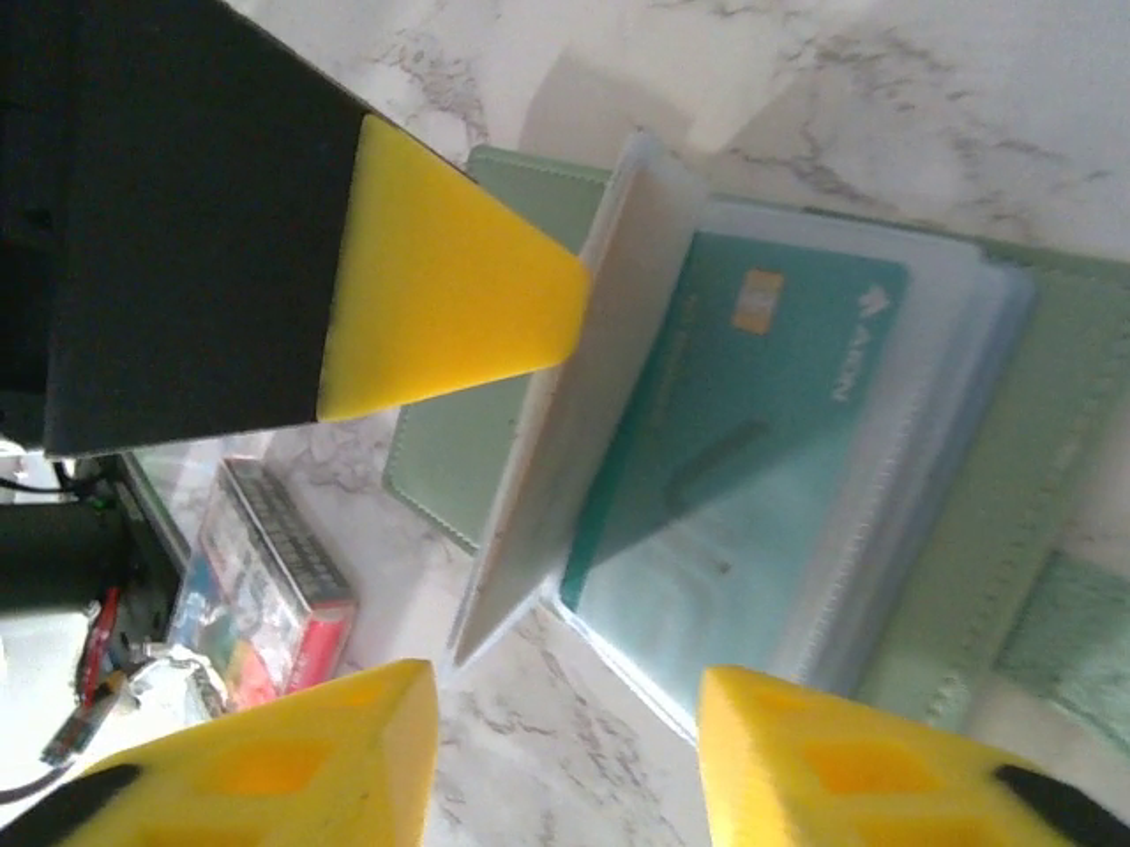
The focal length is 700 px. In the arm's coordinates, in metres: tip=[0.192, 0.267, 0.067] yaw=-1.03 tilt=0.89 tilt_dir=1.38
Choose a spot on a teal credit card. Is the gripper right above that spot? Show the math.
Teal credit card: at (733, 426)
Spot straight below the gripper: (724, 653)
Gap right in the picture ≈ 0.003 m
Gap up in the picture ≈ 0.040 m
Picture right, in the arm's axes = (cos(yaw), sin(yaw)) = (cos(-1.03), sin(-1.03)) = (0.515, -0.857)
Picture up, in the arm's axes = (-sin(yaw), cos(yaw)) = (0.857, 0.515)
Move = gap right × picture right + gap up × picture up = 0.003 × (0.515, -0.857) + 0.040 × (0.857, 0.515) = (0.036, 0.018) m
Goal = tip + move = (0.192, 0.267) + (0.036, 0.018) = (0.228, 0.285) m
Distance to move = √(0.036² + 0.018²) = 0.040 m
Lined up (within 0.02 m)? 0.040 ≥ 0.02, so no
